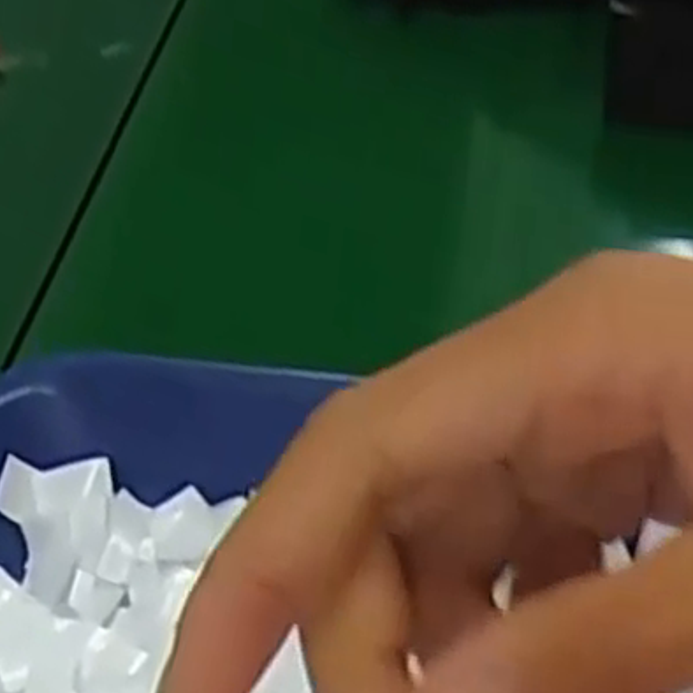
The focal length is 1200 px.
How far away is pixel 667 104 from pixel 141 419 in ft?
0.696

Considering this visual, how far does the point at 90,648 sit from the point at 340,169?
33.5cm

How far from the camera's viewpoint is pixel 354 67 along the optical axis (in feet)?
1.729

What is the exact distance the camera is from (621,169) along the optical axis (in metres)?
0.435

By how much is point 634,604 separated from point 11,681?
0.181 m

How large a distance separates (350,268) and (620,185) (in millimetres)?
206

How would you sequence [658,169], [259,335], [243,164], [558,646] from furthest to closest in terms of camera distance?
[259,335] > [243,164] > [658,169] > [558,646]

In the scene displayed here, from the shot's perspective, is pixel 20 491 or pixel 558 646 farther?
pixel 20 491

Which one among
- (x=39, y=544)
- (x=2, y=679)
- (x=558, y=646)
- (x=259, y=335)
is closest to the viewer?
(x=558, y=646)

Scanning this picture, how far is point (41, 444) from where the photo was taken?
0.324 metres

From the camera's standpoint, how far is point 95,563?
0.313m

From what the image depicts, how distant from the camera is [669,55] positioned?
1.291 feet

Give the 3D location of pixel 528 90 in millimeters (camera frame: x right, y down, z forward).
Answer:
(78, -110, 513)

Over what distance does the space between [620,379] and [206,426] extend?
0.179 meters

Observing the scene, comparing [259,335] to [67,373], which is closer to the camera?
[67,373]

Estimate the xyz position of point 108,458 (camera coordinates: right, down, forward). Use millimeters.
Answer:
(-64, 30, 326)

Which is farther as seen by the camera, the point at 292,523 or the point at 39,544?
the point at 39,544

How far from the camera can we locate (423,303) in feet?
2.072

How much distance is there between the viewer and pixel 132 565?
309mm

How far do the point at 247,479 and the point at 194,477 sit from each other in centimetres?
1.5

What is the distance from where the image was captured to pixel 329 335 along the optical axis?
25.56 inches

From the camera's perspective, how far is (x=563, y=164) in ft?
1.791

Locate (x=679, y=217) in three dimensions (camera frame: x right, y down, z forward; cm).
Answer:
(12.4, -4.8, 44.2)
